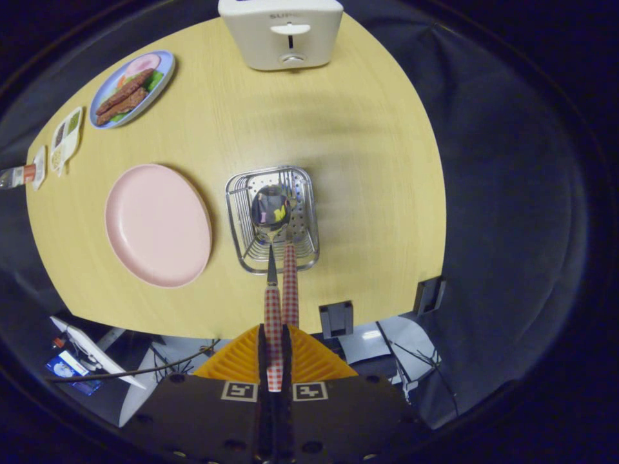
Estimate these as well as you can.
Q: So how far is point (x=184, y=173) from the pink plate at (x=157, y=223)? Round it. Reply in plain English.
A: The pink plate at (x=157, y=223) lies at a distance from point (x=184, y=173) of about 10 centimetres.
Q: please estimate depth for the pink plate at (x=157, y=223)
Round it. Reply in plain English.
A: The distance between the camera and the pink plate at (x=157, y=223) comes out to 25 centimetres.
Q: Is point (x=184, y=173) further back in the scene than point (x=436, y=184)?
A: no
